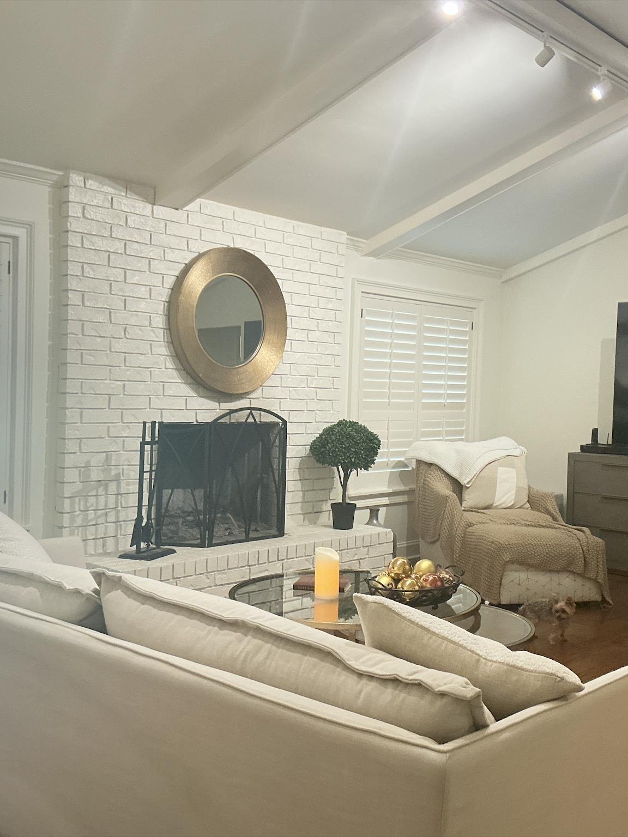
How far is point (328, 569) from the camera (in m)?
3.395
